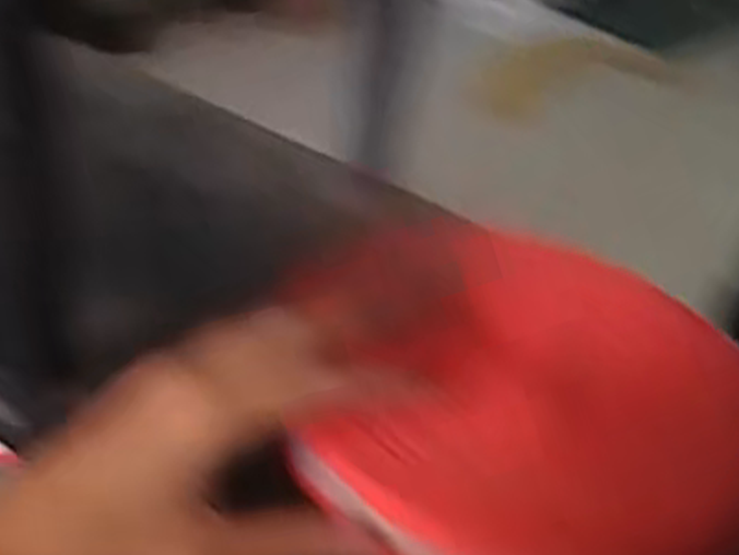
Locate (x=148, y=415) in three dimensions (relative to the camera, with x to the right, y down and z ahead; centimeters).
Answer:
(-6.9, 4.3, 34.3)

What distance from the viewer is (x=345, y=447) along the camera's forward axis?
361 mm

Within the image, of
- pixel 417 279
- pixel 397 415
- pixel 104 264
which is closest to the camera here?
pixel 397 415

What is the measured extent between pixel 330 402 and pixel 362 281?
0.078m

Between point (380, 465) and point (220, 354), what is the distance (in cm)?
6.4

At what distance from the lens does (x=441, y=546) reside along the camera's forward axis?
0.351m

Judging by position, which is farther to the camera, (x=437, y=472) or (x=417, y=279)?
(x=417, y=279)

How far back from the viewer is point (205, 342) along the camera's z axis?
0.377 meters

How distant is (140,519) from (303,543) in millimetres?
53

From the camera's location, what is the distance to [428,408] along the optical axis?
0.378 m

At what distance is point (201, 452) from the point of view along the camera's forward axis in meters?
0.340

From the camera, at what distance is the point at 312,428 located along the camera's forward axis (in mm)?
358

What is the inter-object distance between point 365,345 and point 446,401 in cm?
3.3

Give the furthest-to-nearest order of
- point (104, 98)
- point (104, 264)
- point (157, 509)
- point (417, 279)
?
point (104, 98) → point (104, 264) → point (417, 279) → point (157, 509)

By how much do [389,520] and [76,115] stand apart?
364mm

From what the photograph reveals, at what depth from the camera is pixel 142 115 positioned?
0.616 m

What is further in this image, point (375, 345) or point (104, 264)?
point (104, 264)

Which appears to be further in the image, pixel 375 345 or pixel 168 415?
pixel 375 345

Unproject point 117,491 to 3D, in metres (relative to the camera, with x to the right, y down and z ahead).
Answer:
(-0.077, 0.065, 0.331)

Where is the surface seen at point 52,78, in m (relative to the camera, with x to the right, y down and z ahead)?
(-0.180, -0.113, 0.632)

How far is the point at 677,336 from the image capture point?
1.356 feet

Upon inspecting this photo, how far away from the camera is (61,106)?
62.5 cm

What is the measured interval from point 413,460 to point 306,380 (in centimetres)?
4.4
